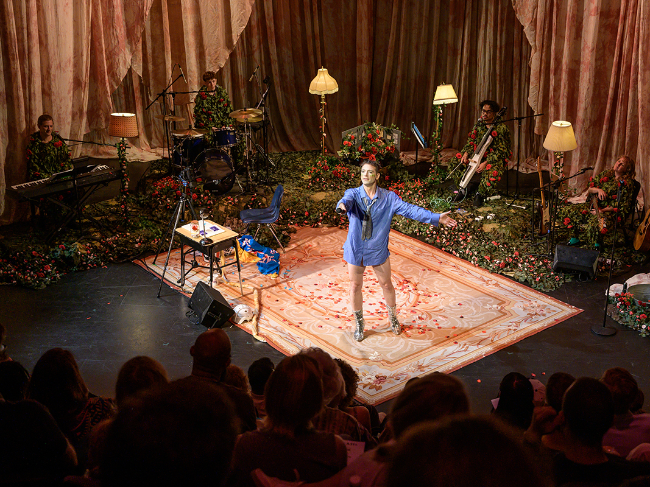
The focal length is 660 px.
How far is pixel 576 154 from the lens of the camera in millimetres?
8274

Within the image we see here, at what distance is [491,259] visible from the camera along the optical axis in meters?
6.93

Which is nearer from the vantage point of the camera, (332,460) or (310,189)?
(332,460)

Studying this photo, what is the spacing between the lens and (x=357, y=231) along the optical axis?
5.27m

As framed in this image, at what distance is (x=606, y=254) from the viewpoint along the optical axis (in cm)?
683

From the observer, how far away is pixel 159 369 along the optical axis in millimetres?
2619

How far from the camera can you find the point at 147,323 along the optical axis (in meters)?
5.80

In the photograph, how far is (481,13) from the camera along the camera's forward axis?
32.6 ft

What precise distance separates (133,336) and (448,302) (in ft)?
9.34

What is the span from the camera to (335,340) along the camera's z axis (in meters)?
5.58

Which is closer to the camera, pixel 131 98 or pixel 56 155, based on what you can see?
pixel 56 155

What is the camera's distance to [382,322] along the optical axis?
586 cm

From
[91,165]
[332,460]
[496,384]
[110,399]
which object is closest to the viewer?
[332,460]

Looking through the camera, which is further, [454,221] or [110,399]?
[454,221]

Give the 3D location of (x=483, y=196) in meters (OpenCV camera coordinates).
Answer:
(1.95, -0.57, 8.10)

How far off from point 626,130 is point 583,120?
65 centimetres

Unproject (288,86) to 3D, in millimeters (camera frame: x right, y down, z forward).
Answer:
(-609, -2617, 11033)

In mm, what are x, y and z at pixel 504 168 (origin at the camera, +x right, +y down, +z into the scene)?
(2209, -917, 8120)

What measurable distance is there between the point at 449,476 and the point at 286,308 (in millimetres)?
4943

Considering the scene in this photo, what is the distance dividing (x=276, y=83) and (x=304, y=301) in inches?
223

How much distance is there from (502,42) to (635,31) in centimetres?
270

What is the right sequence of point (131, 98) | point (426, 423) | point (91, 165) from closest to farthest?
1. point (426, 423)
2. point (91, 165)
3. point (131, 98)

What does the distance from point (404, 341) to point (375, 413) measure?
7.10ft
